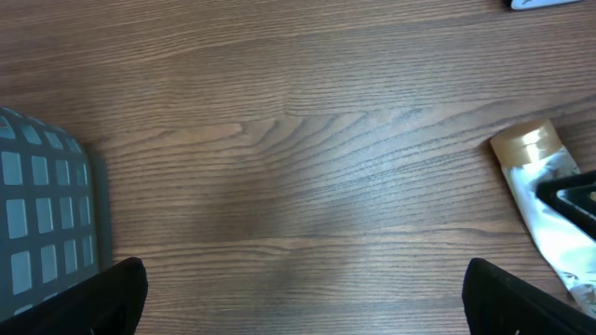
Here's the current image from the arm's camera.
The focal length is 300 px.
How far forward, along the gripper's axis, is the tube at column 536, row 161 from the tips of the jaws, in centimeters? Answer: 17.7 centimetres
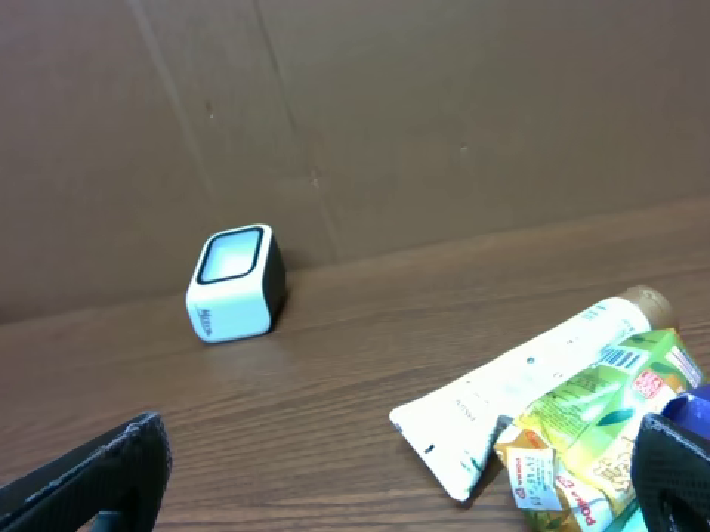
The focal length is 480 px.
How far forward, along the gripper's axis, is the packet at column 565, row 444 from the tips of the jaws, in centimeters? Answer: 12.3 centimetres
